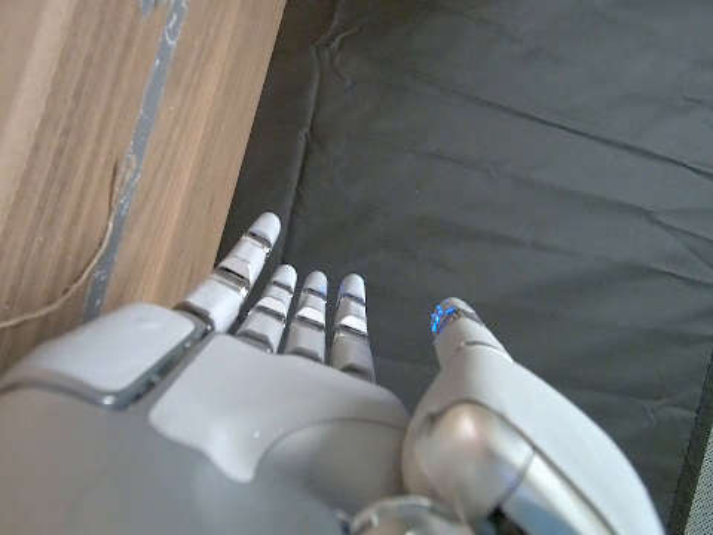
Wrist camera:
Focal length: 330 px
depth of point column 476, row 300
20.9 in
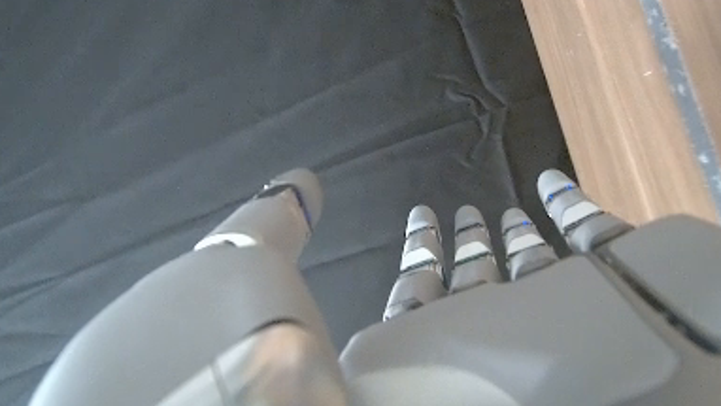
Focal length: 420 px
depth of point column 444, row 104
19.8 in
